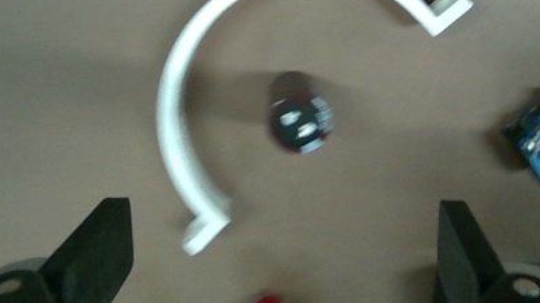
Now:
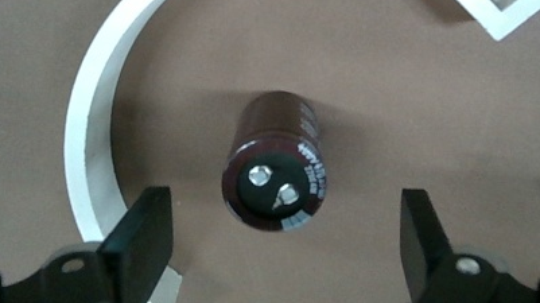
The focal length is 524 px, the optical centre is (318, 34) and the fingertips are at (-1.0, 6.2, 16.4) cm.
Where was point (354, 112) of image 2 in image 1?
[344, 85]
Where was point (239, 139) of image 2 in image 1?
[269, 103]
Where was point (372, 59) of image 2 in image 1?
[355, 50]
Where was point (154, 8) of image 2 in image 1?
[214, 20]
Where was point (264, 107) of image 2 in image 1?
[285, 81]
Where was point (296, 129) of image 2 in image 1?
[307, 97]
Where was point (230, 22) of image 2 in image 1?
[262, 26]
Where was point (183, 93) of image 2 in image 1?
[232, 72]
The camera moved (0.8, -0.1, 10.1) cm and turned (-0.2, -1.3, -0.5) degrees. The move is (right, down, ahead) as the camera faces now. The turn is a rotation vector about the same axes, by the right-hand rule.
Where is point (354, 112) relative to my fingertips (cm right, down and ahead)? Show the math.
In image 1: (344, 85)
Lens distortion: small, but there's too little parallax to triangulate reliably
Depth by eye ~ 19.6 cm
Right of the camera = (x - centre x) * depth / focal length = (354 - 318) * 19.6 / 524 = 1.3 cm
Down from the camera = (y - centre y) * depth / focal length = (112 - 34) * 19.6 / 524 = 2.9 cm
Offset = (right, down, depth) - fingertips = (1.3, 2.9, 19.6) - (-1.0, 6.2, 16.4) = (2.3, -3.3, 3.2) cm
Between the fingers? no
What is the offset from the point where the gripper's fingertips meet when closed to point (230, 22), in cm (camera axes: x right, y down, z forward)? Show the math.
In image 1: (262, 26)
Lens distortion: small
Without the rotation = (262, 26) rotated by (0.2, 1.3, 0.5) degrees = (274, 24)
Disparity in x = 274 - 230 = 44 px
Pixels from centre = 274 - 318 = -44 px
Depth = (focal length * move right - pixels from centre * move ahead) / disparity = (524 * 0.8 - (-44) * 10.1) / 44 = (419.2 - (-444.4)) / 44 = 863.6 / 44 = 19.6 cm
Right of the camera = (x - centre x) * depth / focal length = (230 - 318) * 19.6 / 524 = -3.3 cm
Down from the camera = (y - centre y) * depth / focal length = (22 - 34) * 19.6 / 524 = -0.4 cm
Offset = (right, down, depth) - fingertips = (-3.3, -0.4, 19.6) - (-1.0, 6.2, 16.4) = (-2.3, -6.6, 3.2) cm
Between the fingers? no
